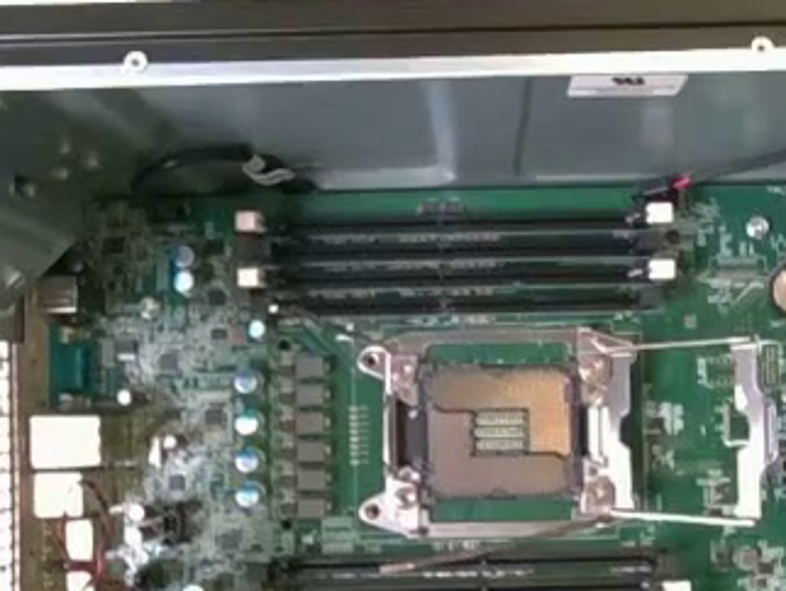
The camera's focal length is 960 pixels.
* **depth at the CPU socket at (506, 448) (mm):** 357
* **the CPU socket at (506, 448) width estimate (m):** 0.087
